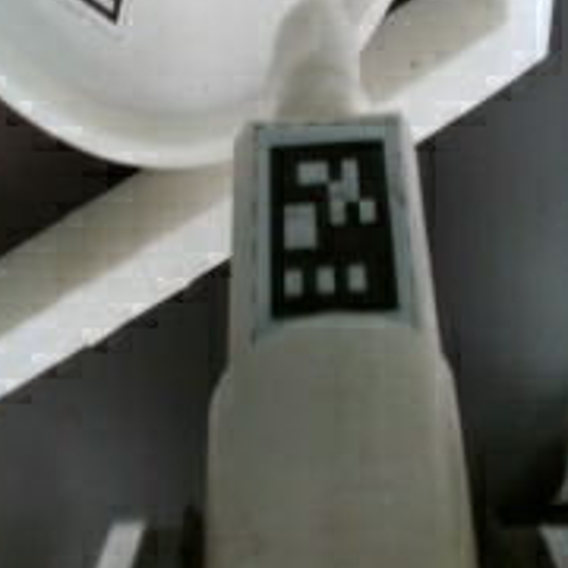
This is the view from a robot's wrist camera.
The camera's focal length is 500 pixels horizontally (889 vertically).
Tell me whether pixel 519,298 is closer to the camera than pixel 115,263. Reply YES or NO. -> NO.
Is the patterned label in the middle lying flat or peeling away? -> It looks to be lying flat against the pale surface.
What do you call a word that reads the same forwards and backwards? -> A palindrome
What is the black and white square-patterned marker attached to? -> The marker is on the flat face of a pale, off-white piece in the middle of the view.
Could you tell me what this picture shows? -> It shows a close-up of a pale, off-white part bearing a black and white coded marker, with a rounded pale object and a long pale bar behind it against a dark grey background.
